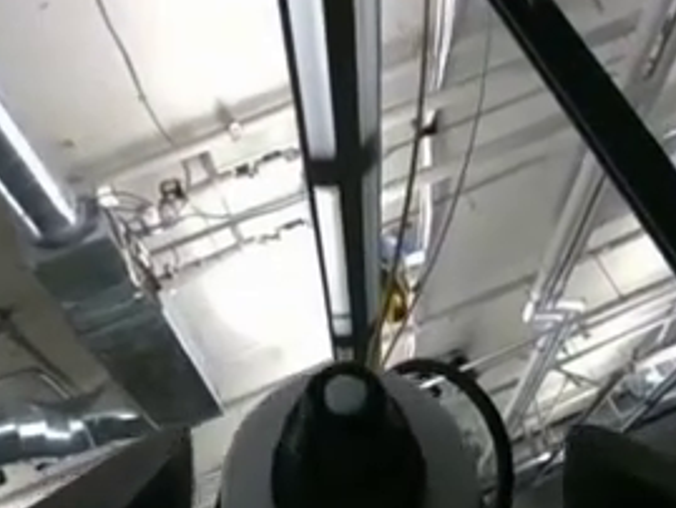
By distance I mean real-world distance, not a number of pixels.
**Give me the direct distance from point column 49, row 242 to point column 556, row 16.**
2305 mm.

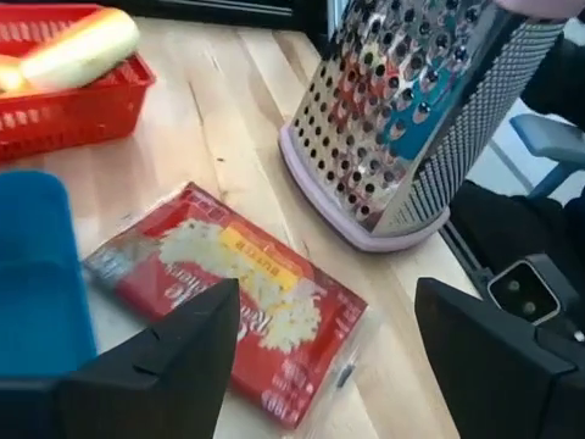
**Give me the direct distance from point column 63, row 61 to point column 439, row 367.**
289 mm.

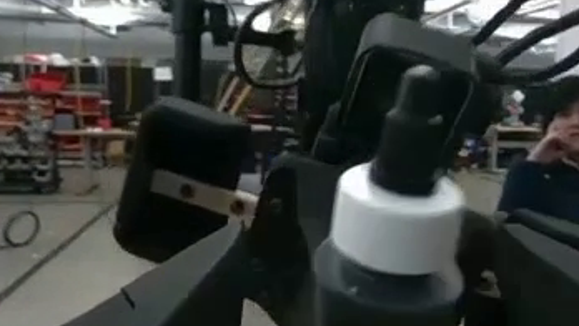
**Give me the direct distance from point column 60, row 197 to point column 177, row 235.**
5581 mm.

